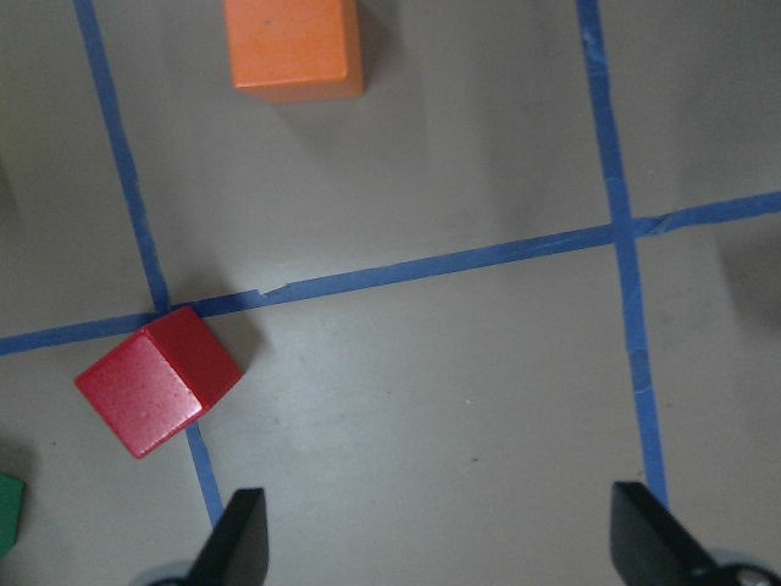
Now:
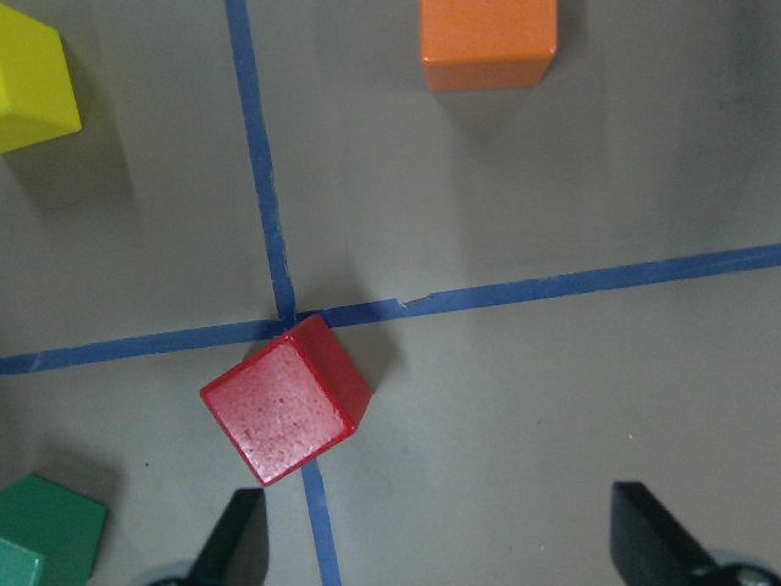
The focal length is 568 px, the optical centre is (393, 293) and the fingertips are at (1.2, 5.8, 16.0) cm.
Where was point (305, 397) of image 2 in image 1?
[163, 382]
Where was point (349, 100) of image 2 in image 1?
[199, 113]
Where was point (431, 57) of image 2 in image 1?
[243, 83]
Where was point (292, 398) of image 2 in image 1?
[152, 383]
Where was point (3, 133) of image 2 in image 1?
out of view
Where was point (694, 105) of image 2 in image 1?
[501, 107]
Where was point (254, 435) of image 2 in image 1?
[124, 416]
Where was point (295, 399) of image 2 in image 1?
[155, 384]
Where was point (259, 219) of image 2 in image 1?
[130, 223]
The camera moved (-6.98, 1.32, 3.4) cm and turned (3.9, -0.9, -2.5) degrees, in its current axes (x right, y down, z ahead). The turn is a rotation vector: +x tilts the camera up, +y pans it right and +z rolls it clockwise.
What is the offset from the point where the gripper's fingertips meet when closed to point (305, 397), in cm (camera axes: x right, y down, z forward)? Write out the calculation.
Same point in image 1: (163, 382)
Lens distortion: small
Corrected for the turn = (163, 382) rotated by (-3.9, 0.9, 2.5) degrees = (166, 411)
Parallax in x = 166 - 305 = -139 px
Pixels from centre = 166 - 393 = -227 px
Depth = (focal length * move right - pixels from centre * move ahead) / parallax = (568 * (-6.98) - (-227) * 3.4) / (-139) = (-3964.64 - (-771.8)) / (-139) = -3192.84 / (-139) = 23.0 cm
Right of the camera = (x - centre x) * depth / focal length = (305 - 393) * 23.0 / 568 = -3.6 cm
Down from the camera = (y - centre y) * depth / focal length = (397 - 293) * 23.0 / 568 = 4.2 cm
From the fingertips = (right, down, depth) - fingertips = (-3.6, 4.2, 23.0) - (1.2, 5.8, 16.0) = (-4.8, -1.6, 7.0) cm
Between the fingers? no
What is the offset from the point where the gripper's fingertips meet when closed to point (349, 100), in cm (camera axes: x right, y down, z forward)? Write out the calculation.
Same point in image 1: (199, 113)
Lens distortion: small
Corrected for the turn = (199, 113) rotated by (-3.9, 0.9, 2.5) degrees = (220, 148)
Parallax in x = 220 - 349 = -129 px
Pixels from centre = 220 - 393 = -173 px
Depth = (focal length * move right - pixels from centre * move ahead) / parallax = (568 * (-6.98) - (-173) * 3.4) / (-129) = (-3964.64 - (-588.2)) / (-129) = -3376.44 / (-129) = 26.2 cm
Right of the camera = (x - centre x) * depth / focal length = (349 - 393) * 26.2 / 568 = -2.0 cm
Down from the camera = (y - centre y) * depth / focal length = (100 - 293) * 26.2 / 568 = -8.9 cm
From the fingertips = (right, down, depth) - fingertips = (-2.0, -8.9, 26.2) - (1.2, 5.8, 16.0) = (-3.2, -14.7, 10.2) cm
Between the fingers? no
